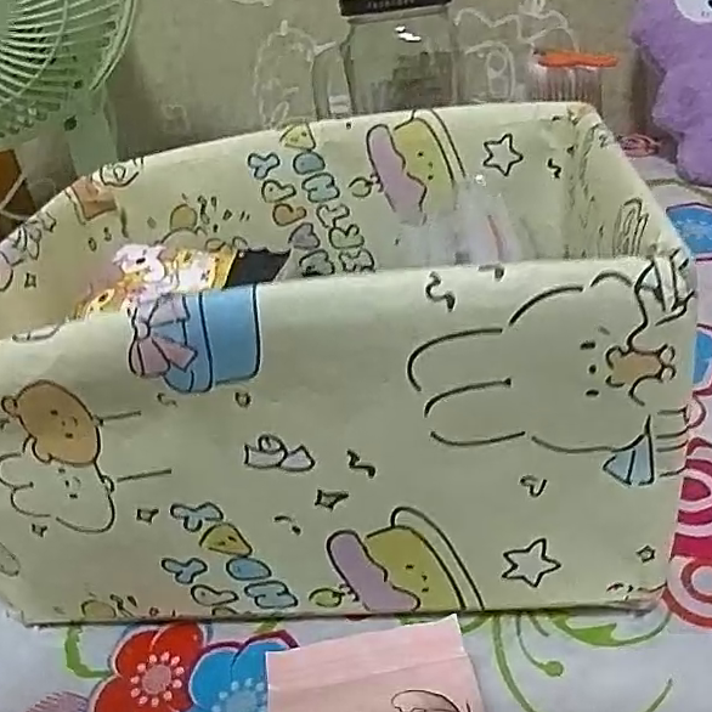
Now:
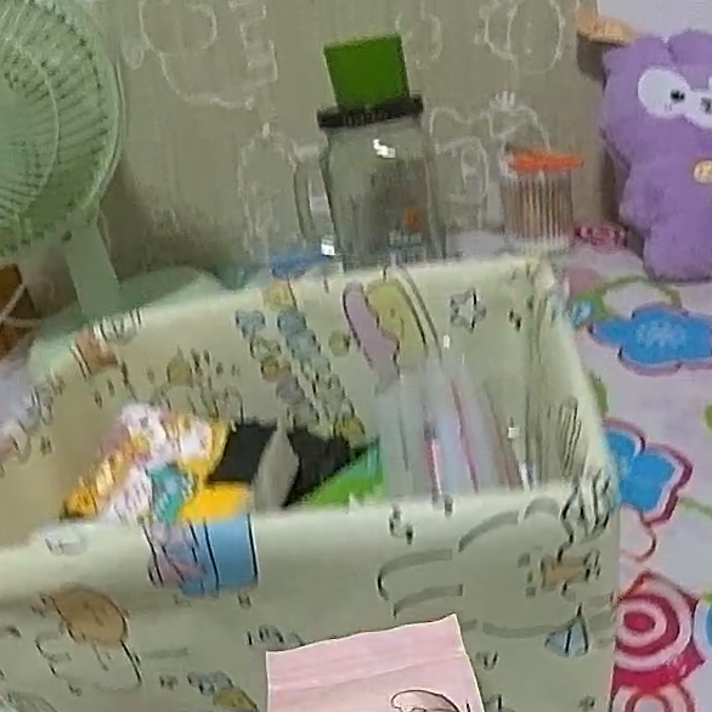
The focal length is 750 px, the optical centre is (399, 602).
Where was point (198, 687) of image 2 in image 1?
[183, 522]
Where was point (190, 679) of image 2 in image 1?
[173, 512]
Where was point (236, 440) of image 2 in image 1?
[242, 266]
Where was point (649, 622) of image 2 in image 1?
[704, 490]
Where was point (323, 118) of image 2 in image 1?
[346, 4]
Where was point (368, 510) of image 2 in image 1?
[401, 276]
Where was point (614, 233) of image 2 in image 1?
[644, 142]
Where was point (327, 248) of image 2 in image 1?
hidden
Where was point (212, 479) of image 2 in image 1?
hidden
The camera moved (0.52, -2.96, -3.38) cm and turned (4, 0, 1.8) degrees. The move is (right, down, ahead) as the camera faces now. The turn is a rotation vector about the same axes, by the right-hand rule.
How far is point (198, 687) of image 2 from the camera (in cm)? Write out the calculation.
In image 1: (183, 522)
Lens distortion: too large to triangulate
Depth ~ 20.6 cm
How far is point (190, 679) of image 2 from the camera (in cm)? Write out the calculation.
In image 1: (173, 512)
Lens distortion: too large to triangulate
Depth ~ 20.3 cm
